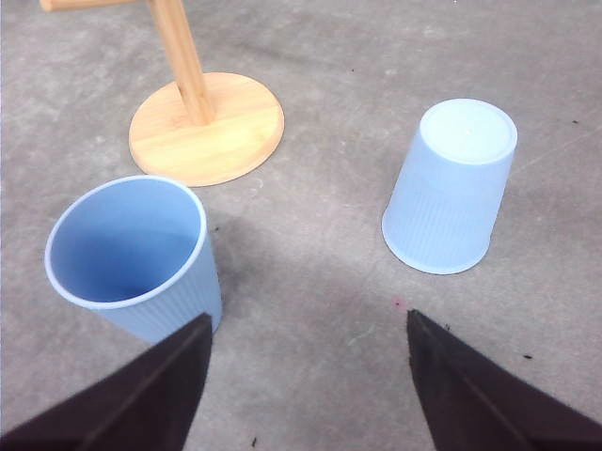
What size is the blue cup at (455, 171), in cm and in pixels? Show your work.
Physical size ≈ 12.5 cm
Endpoints: (423, 269), (479, 101)
Size in the image = √((479 - 423)² + (269 - 101)²) = 177 px
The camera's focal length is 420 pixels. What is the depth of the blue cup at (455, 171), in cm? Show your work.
Depth = focal length × physical size / size in the image = 420 × 12.5 / 177 = 29.7 cm
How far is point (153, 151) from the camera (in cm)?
39.4
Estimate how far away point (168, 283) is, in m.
0.209
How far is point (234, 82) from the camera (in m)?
0.446
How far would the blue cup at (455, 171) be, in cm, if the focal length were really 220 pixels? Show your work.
Depth = focal length × physical size / size in the image = 220 × 12.5 / 177 = 15.5 cm
